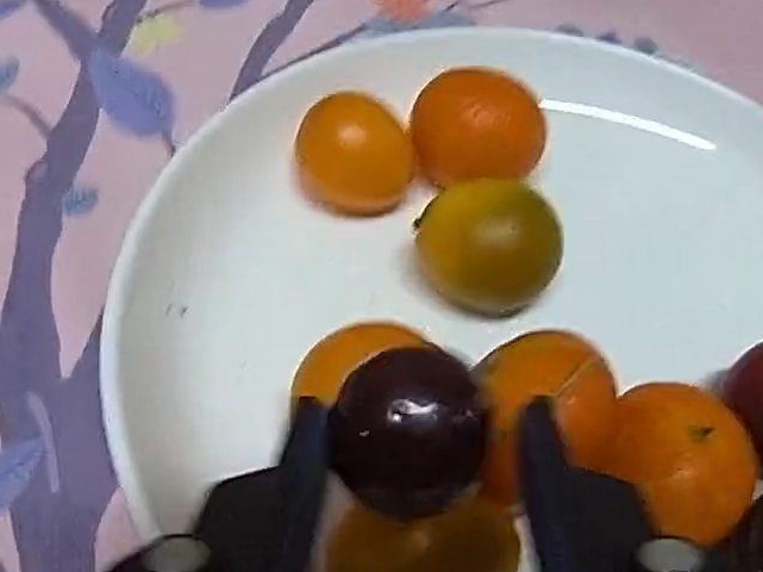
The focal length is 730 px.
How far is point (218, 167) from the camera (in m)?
0.212
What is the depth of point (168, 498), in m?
0.142
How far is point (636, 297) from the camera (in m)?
0.228
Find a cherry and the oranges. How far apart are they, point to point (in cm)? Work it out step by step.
Cherry: pixel (411, 434), depth ≈ 10.9 cm
Oranges: pixel (476, 126), depth ≈ 22.5 cm
Offset across the image ≈ 6.7 cm
Depth offset = 22.5 - 10.9 = 11.6 cm
Total distance = √(offset across the image² + depth offset²) = √(6.7² + 11.6²) = 13.4 cm
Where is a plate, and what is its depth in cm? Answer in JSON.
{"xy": [194, 219], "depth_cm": 20.1}
